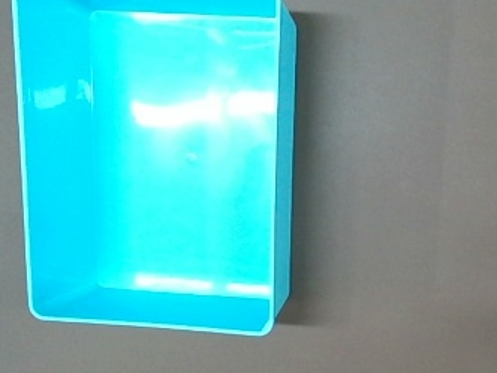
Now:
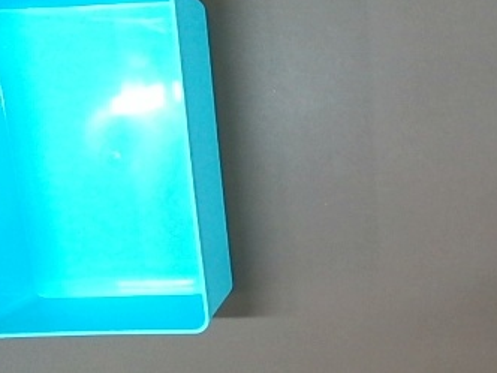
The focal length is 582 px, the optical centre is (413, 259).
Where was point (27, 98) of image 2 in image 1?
[115, 95]
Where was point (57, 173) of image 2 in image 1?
[134, 168]
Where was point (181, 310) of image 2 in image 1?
[241, 313]
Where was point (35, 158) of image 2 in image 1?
[114, 152]
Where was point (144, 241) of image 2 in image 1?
[209, 242]
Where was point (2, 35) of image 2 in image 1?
[100, 34]
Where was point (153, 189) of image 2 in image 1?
[224, 193]
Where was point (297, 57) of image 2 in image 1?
[378, 82]
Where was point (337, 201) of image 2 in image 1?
[401, 222]
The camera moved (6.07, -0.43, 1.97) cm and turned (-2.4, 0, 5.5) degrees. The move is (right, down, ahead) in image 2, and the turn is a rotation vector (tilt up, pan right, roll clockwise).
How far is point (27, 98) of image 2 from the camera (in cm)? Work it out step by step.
Same point in image 1: (115, 95)
Lens distortion: small
Corrected for the turn = (115, 95) rotated by (2.4, 0, -5.5) degrees = (96, 98)
Shift in x = 96 - 27 = 69 px
Pixels from centre = 96 - 413 = -317 px
Depth = (focal length * move right - pixels from centre * move ahead) / shift = (582 * 6.07 - (-317) * 1.97) / 69 = (3532.74 - (-624.49)) / 69 = 4157.23 / 69 = 60.2 cm
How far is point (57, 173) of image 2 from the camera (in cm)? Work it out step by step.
Same point in image 1: (134, 168)
Lens distortion: small
Corrected for the turn = (134, 168) rotated by (2.4, 0, -5.5) degrees = (124, 170)
Shift in x = 124 - 57 = 67 px
Pixels from centre = 124 - 413 = -289 px
Depth = (focal length * move right - pixels from centre * move ahead) / shift = (582 * 6.07 - (-289) * 1.97) / 67 = (3532.74 - (-569.33)) / 67 = 4102.07 / 67 = 61.2 cm
